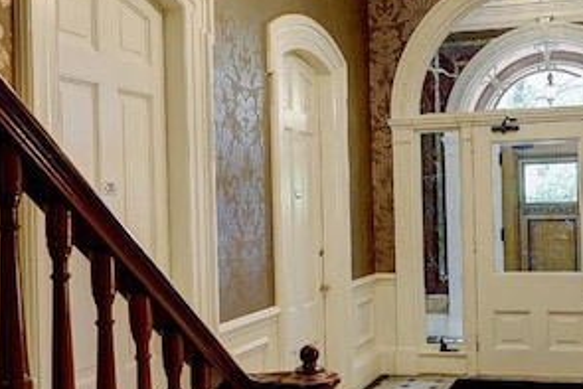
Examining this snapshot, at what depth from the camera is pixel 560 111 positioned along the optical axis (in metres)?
5.50

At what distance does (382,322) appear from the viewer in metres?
5.97

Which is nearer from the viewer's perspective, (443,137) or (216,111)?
(216,111)

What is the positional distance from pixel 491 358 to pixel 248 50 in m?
3.17

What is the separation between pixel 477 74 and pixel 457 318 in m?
2.49

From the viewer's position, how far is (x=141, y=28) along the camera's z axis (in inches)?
133

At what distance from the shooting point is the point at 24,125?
1268mm

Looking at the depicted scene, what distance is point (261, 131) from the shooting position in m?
4.22

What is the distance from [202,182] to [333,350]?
2.15 meters

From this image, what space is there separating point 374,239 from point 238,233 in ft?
7.55

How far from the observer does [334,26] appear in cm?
530

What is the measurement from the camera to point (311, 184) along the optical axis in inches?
203

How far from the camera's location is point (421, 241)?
19.5ft

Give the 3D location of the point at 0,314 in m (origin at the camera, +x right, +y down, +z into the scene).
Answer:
(-0.45, 0.19, 1.25)

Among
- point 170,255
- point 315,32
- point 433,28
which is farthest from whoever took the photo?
point 433,28

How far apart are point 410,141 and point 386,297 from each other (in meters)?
1.25

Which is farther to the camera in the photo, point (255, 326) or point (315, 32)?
point (315, 32)

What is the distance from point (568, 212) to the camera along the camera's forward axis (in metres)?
5.56

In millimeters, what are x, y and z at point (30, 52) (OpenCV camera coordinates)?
(-843, -465, 2592)

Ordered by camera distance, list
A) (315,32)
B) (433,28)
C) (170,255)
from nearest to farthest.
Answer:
1. (170,255)
2. (315,32)
3. (433,28)

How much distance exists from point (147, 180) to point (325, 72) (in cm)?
221

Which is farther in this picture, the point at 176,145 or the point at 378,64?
the point at 378,64

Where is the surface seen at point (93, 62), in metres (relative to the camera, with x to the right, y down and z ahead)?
(-0.76, -0.52, 3.07)
